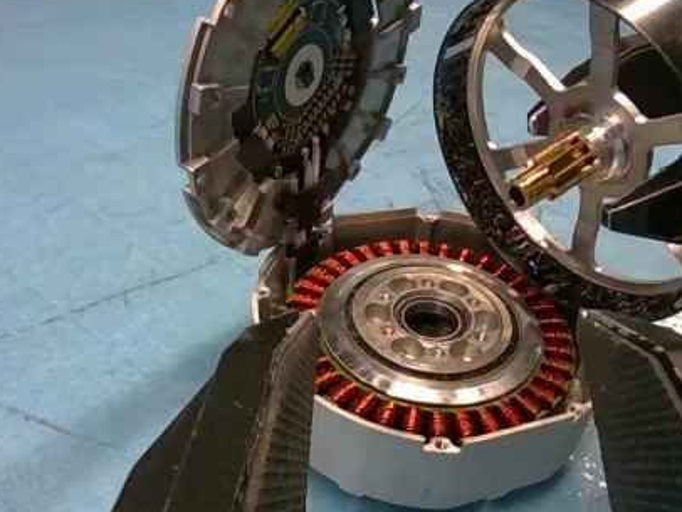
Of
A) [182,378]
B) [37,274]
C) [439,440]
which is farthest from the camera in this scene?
[37,274]

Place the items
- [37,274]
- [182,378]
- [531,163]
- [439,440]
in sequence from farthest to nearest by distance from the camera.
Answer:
1. [37,274]
2. [182,378]
3. [531,163]
4. [439,440]

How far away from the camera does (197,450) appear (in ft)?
0.23

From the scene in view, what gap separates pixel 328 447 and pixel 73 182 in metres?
0.18

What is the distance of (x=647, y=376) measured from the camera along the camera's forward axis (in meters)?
0.08

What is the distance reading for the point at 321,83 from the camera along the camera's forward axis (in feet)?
0.58

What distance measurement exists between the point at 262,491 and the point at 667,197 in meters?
0.11

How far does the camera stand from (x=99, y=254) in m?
0.23

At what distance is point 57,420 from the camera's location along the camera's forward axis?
0.17m

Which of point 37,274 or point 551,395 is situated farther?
point 37,274

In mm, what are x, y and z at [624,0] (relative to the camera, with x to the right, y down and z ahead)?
(55, -50, 126)

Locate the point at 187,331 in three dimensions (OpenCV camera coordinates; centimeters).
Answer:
(-4.7, 2.3, 20.6)

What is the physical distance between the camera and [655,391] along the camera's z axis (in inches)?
2.97

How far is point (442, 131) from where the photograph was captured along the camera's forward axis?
191 mm

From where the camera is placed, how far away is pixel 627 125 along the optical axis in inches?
5.77

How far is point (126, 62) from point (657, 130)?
0.33 metres

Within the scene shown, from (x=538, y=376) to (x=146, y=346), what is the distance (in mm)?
113

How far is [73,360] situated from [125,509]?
14.1 cm

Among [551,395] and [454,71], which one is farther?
[454,71]

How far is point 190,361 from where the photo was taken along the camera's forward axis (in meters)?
0.20

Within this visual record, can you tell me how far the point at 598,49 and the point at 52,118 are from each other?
264 mm

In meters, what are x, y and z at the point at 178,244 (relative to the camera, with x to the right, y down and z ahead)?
(-0.058, -0.004, 0.244)

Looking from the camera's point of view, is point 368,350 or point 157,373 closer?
point 368,350
